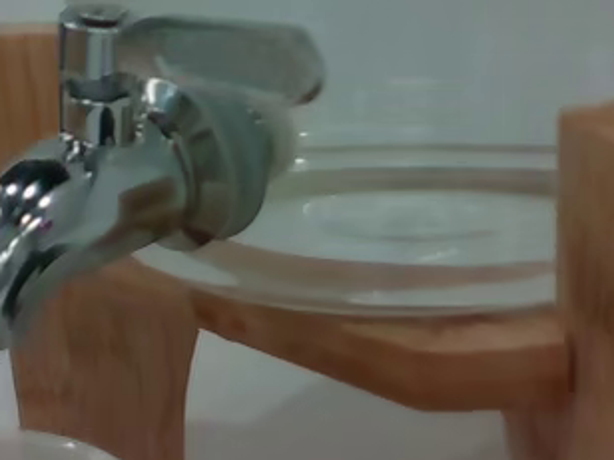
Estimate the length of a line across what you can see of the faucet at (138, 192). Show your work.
True span ≈ 4.1 cm
Edge pixels: (35, 145), (233, 236)
Span in the image = √((233 - 35)² + (236 - 145)²) = 218 px
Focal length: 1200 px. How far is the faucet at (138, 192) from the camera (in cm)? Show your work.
Distance = focal length × true span / span in the image = 1200 × 4.1 / 218 = 22.6 cm
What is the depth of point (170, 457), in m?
0.331
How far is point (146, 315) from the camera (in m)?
0.308
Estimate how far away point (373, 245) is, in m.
0.228
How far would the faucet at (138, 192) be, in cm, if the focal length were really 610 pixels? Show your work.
Distance = focal length × true span / span in the image = 610 × 4.1 / 218 = 11.5 cm
